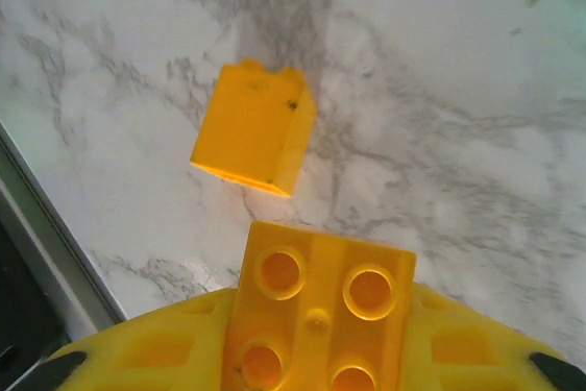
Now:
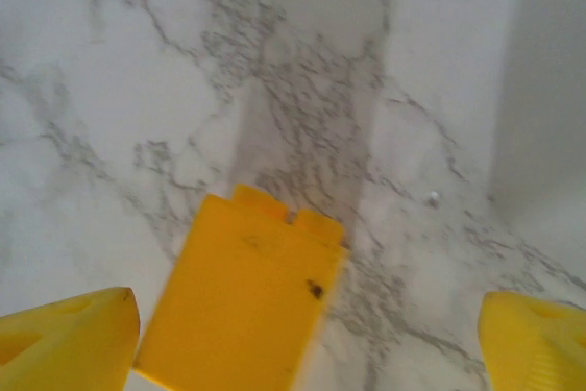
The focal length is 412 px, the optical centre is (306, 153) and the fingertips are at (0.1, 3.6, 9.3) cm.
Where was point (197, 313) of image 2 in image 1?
[224, 127]
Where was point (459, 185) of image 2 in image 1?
[383, 62]
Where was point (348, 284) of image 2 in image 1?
[317, 130]
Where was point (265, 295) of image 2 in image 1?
[263, 112]
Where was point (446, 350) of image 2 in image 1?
[381, 160]
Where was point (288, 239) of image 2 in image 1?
[274, 81]
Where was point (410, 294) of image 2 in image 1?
[356, 131]
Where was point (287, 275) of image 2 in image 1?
[275, 100]
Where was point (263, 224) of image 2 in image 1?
[259, 75]
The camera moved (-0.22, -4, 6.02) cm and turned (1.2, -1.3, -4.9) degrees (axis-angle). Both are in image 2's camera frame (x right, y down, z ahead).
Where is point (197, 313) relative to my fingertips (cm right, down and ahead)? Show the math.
Same point in image 1: (224, 127)
Lens distortion: small
Without the rotation = (224, 127) rotated by (-1.2, 1.3, 4.9) degrees = (236, 129)
Disparity in y = 129 - 313 = -184 px
Pixels from centre = 129 - 153 = -24 px
Depth = (focal length * move down - pixels from centre * move ahead) / disparity = (412 * (-4) - (-24) * 6.02) / (-184) = (-1648 - (-144.48)) / (-184) = -1503.52 / (-184) = 8.2 cm
Right of the camera = (x - centre x) * depth / focal length = (197 - 306) * 8.2 / 412 = -2.2 cm
Down from the camera = (y - centre y) * depth / focal length = (313 - 153) * 8.2 / 412 = 3.2 cm
Offset = (right, down, depth) - fingertips = (-2.2, 3.2, 8.2) - (0.1, 3.6, 9.3) = (-2.3, -0.4, -1.1) cm
Between the fingers? maybe
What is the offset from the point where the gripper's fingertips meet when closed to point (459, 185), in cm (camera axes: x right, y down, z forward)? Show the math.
Same point in image 1: (383, 62)
Lens distortion: small
Without the rotation = (383, 62) rotated by (-1.2, 1.3, 4.9) degrees = (400, 78)
Disparity in y = 78 - 185 = -107 px
Pixels from centre = 78 - 153 = -75 px
Depth = (focal length * move down - pixels from centre * move ahead) / disparity = (412 * (-4) - (-75) * 6.02) / (-107) = (-1648 - (-451.5)) / (-107) = -1196.5 / (-107) = 11.2 cm
Right of the camera = (x - centre x) * depth / focal length = (459 - 306) * 11.2 / 412 = 4.2 cm
Down from the camera = (y - centre y) * depth / focal length = (185 - 153) * 11.2 / 412 = 0.9 cm
Offset = (right, down, depth) - fingertips = (4.2, 0.9, 11.2) - (0.1, 3.6, 9.3) = (4.1, -2.7, 1.9) cm
Between the fingers? no
